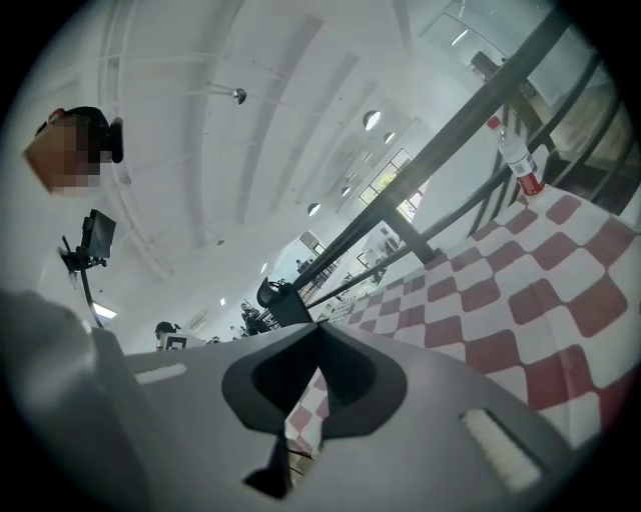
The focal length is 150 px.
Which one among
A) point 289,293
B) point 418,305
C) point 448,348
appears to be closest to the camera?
point 448,348

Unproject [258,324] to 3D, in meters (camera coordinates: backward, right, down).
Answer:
(-2.592, -1.161, 1.337)

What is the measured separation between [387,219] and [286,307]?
89.4cm

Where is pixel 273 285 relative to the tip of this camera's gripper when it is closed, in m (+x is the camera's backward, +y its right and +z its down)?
(-1.012, -0.350, 0.191)

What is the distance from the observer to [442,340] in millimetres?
240

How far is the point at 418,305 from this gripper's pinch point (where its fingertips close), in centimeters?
41.3

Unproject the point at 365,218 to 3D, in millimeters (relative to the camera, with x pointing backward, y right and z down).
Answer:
(-618, 188, -150)

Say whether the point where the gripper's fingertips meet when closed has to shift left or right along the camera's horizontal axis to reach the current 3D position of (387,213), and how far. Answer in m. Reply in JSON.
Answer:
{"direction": "right", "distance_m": 0.272}

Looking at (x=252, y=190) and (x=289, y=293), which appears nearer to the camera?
(x=289, y=293)

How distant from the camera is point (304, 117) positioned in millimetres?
2916

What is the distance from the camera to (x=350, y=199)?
6.752 metres

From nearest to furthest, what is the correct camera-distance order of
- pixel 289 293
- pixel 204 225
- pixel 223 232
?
pixel 289 293 < pixel 204 225 < pixel 223 232

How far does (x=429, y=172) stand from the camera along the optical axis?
40.4 cm

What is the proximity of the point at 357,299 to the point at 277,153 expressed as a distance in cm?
401.4

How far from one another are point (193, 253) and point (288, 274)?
3.629 meters

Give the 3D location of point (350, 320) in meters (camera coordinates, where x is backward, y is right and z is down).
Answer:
(-0.652, 0.135, 0.305)

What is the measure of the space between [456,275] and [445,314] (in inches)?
4.87

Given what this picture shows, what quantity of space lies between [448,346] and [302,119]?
14.572 feet

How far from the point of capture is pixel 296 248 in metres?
6.473

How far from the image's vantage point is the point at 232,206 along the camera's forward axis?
3580mm

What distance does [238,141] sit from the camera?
2.495 m

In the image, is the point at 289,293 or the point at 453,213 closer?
the point at 453,213

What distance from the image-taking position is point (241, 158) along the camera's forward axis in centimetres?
284.4

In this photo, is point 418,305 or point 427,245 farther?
point 427,245

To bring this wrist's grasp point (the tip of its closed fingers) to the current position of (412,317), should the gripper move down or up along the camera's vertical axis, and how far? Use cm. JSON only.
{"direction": "down", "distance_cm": 12.6}

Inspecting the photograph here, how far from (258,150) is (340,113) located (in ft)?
8.031

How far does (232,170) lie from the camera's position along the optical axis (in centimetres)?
290.2
